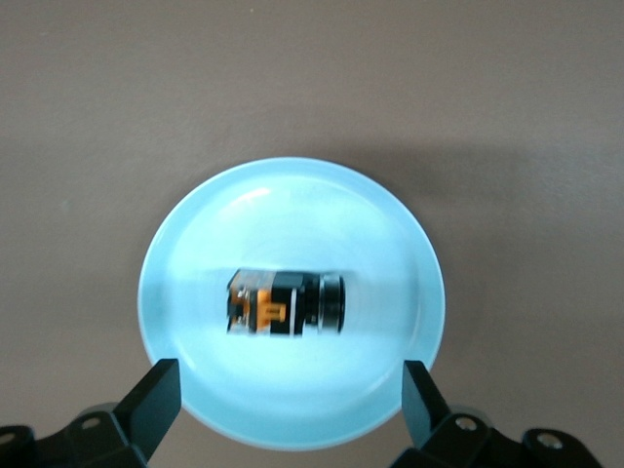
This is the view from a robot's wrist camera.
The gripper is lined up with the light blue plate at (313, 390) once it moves 0.4 inches to the right and 1.9 inches down.
